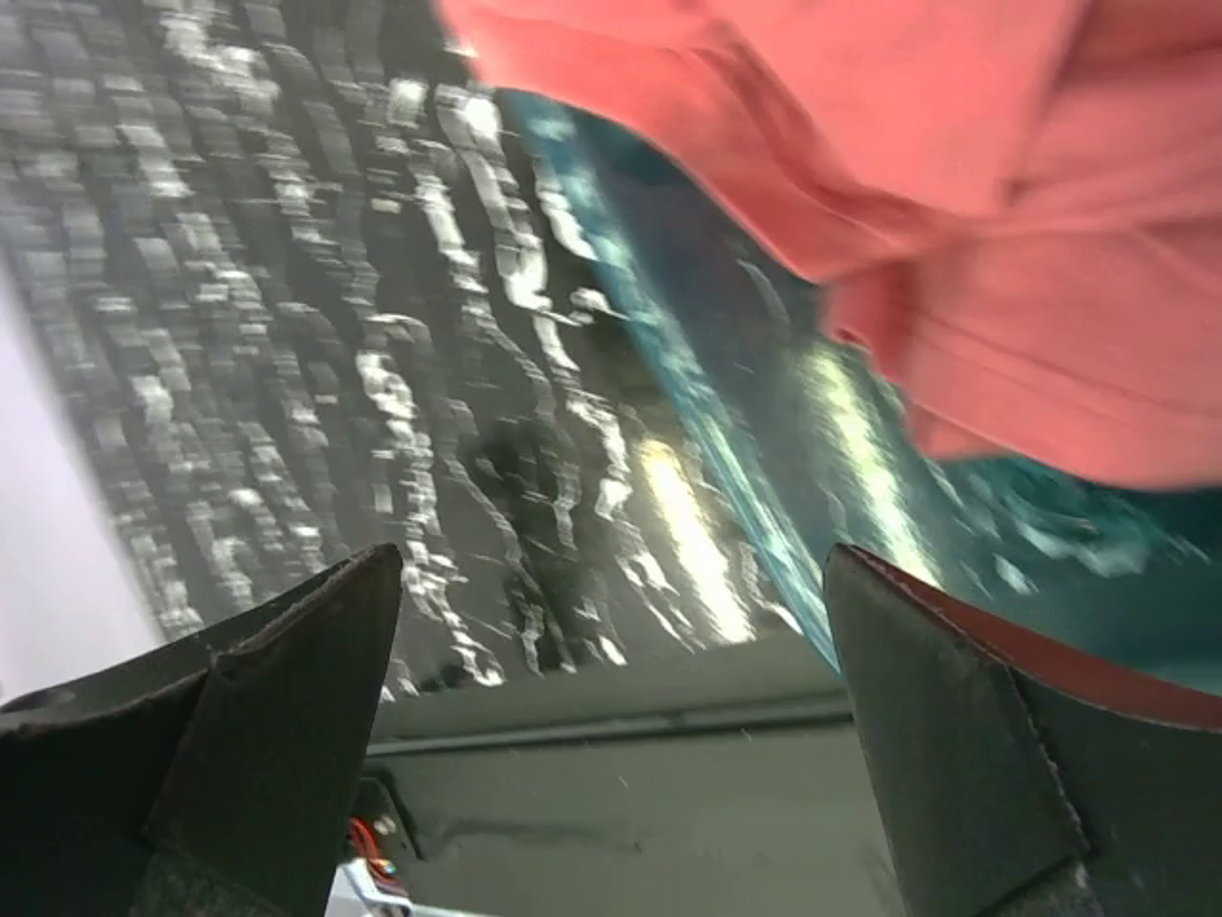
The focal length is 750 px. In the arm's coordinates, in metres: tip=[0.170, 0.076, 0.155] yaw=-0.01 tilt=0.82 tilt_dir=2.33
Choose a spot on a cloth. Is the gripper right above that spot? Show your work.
Cloth: at (995, 170)
Where the gripper would land: (864, 415)
Gap right in the image ≈ 0.043 m
Gap up in the image ≈ 0.075 m
Image right, in the arm's axes = (cos(yaw), sin(yaw)) = (cos(-0.01), sin(-0.01)) = (1.000, -0.010)
Image up, in the arm's axes = (-sin(yaw), cos(yaw)) = (0.010, 1.000)
Move = gap right * image right + gap up * image up = 0.043 * (1.000, -0.010) + 0.075 * (0.010, 1.000) = (0.044, 0.075) m
Goal = tip + move = (0.170, 0.076) + (0.044, 0.075) = (0.214, 0.151) m
Length of the move = sqrt(0.044^2 + 0.075^2) = 0.087 m
Lined up (within 0.02 m)? 0.087 >= 0.02, so no
